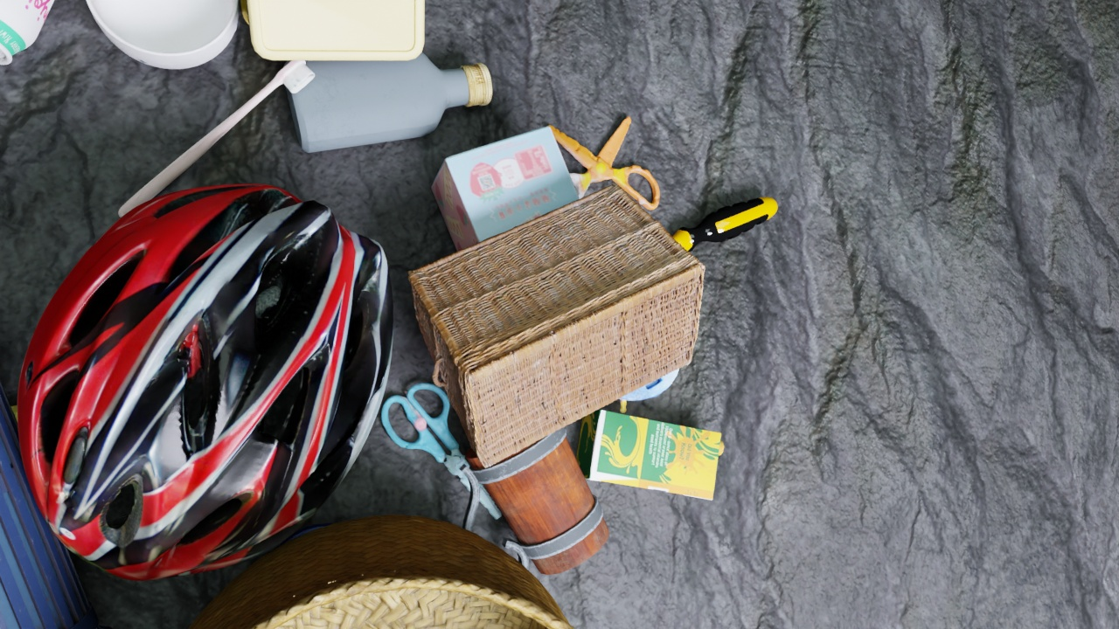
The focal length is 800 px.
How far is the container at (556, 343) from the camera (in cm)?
59.4
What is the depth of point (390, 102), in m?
0.634
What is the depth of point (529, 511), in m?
0.598
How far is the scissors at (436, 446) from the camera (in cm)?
65.8
